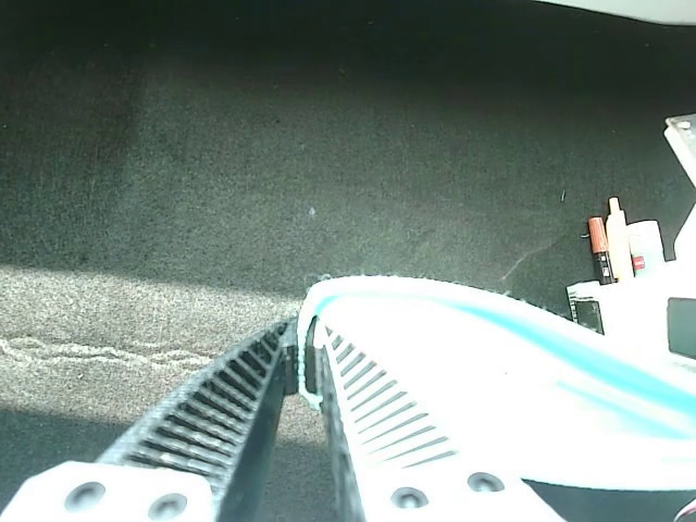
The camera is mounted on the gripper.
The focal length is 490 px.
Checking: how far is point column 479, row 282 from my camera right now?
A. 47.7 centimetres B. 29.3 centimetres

B.

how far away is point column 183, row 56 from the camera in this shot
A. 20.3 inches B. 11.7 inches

B.

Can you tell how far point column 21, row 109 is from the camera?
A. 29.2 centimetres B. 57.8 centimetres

A.

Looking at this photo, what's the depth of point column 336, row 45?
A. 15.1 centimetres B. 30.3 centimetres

B.

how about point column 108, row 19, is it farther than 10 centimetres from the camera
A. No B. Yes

B.

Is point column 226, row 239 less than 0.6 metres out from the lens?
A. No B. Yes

B.

